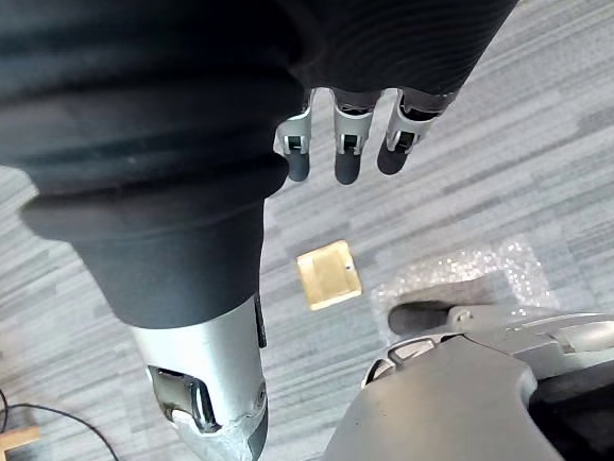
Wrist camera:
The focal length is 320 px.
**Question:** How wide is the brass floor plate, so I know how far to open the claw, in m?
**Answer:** 0.114m

